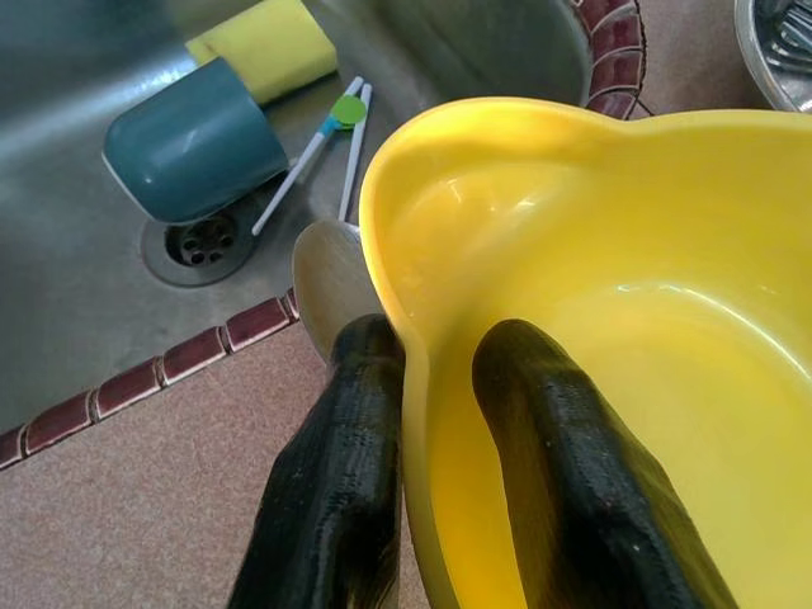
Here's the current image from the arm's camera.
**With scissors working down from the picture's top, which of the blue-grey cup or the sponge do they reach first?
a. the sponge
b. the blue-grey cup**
a

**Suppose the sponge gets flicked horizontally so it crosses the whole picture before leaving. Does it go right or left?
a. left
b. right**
b

